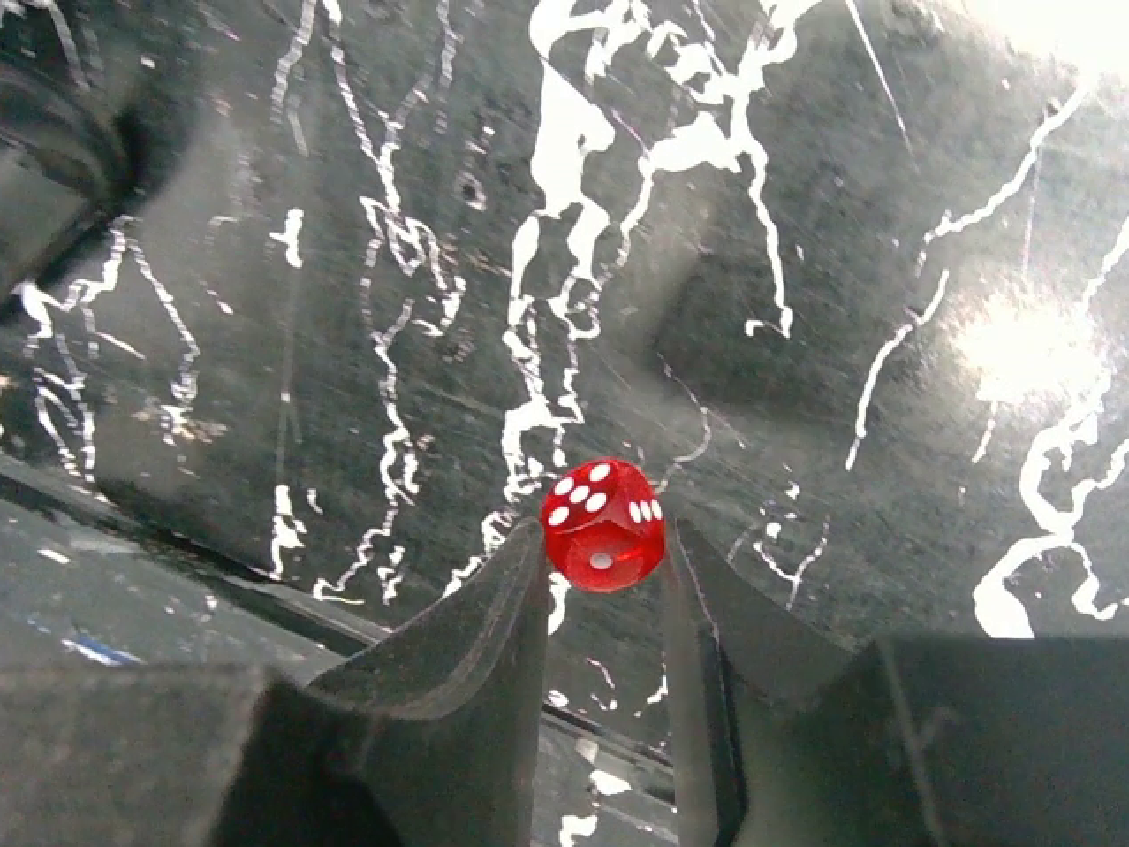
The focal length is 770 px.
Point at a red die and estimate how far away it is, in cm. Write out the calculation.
Position in the image: (603, 513)
Endpoints: (582, 465), (623, 587)
Apparent size = √((623 - 582)² + (587 - 465)²) = 129 px
True size ≈ 2.4 cm
Distance from the camera = focal length × true size / apparent size = 770 × 2.4 / 129 = 14.3 cm
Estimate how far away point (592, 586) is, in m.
0.141
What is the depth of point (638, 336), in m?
0.194
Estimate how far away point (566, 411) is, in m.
0.210
